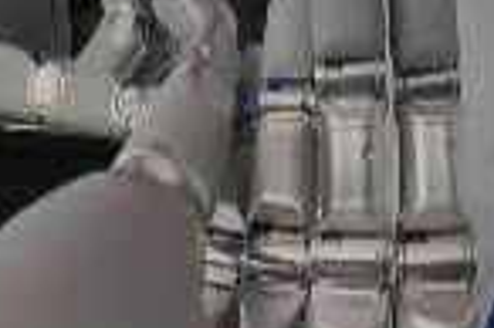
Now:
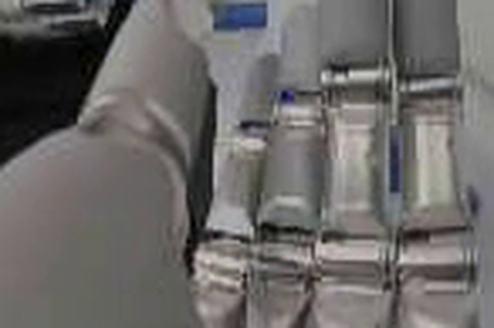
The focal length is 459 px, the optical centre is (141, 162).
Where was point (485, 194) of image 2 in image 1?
out of view
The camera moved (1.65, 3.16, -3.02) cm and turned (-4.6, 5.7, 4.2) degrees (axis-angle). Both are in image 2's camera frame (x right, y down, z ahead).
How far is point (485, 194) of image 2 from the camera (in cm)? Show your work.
In image 1: out of view, so can't triangulate
Estimated depth ≈ 13.6 cm
